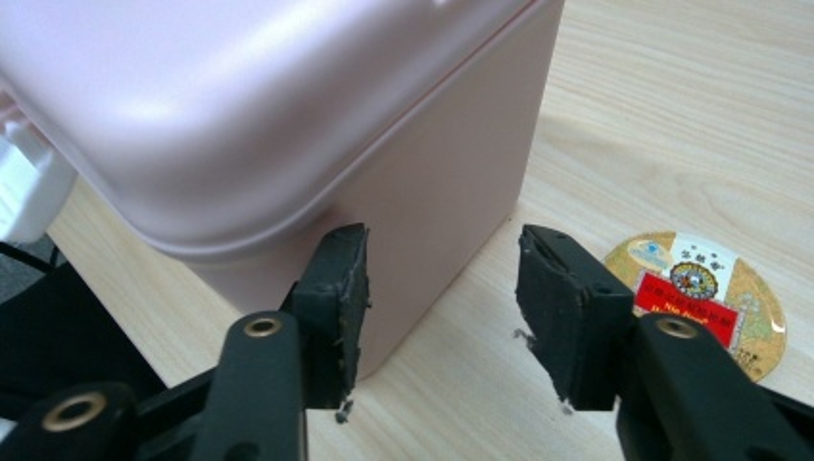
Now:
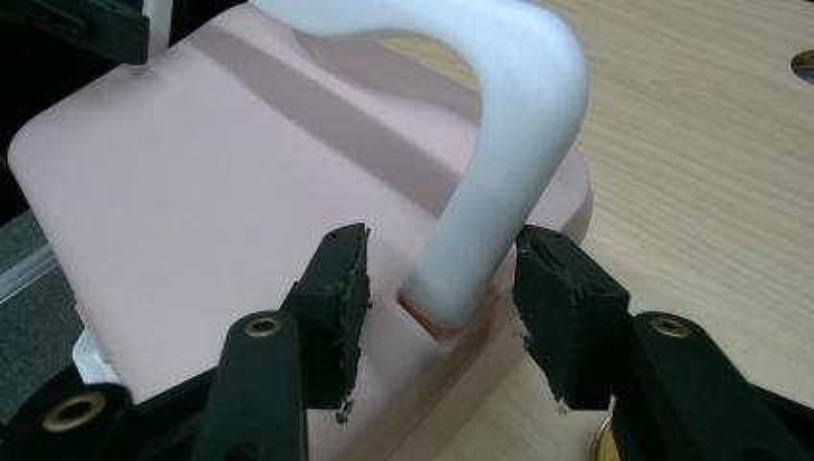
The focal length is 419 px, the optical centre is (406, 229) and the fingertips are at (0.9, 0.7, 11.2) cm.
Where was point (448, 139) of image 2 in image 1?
out of view
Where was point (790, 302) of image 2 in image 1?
[765, 156]
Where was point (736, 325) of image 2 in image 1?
[716, 180]
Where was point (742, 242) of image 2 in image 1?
[713, 111]
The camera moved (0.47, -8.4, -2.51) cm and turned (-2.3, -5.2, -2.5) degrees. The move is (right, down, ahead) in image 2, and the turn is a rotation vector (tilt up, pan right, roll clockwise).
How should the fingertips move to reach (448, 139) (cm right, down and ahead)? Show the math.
Match in image 1: out of view, so can't triangulate
Depth by eye ≈ 16.1 cm
Right of the camera = (x - centre x) × depth / focal length = (448 - 406) × 16.1 / 419 = 1.6 cm
Down from the camera = (y - centre y) × depth / focal length = (139 - 229) × 16.1 / 419 = -3.5 cm
Offset = (right, down, depth) - fingertips = (1.6, -3.5, 16.1) - (0.9, 0.7, 11.2) = (0.7, -4.2, 4.9) cm
Between the fingers? no
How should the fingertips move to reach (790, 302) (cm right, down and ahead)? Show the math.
Match in image 1: (765, 156)
Lens distortion: small
With the camera's turn undone = (765, 156) rotated by (2.3, 5.2, 2.5) degrees = (844, 149)
Disparity in y = 149 - 302 = -153 px
Pixels from centre = 149 - 229 = -80 px
Depth = (focal length × move down - pixels from centre × move ahead) / disparity = (419 × (-8.4) - (-80) × (-2.51)) / (-153) = (-3519.6 - 200.8) / (-153) = -3720.4 / (-153) = 24.3 cm
Right of the camera ≈ 22.5 cm
Down from the camera ≈ 4.3 cm
Offset = (right, down, depth) - fingertips = (22.5, 4.3, 24.3) - (0.9, 0.7, 11.2) = (21.6, 3.6, 13.1) cm
Between the fingers? no
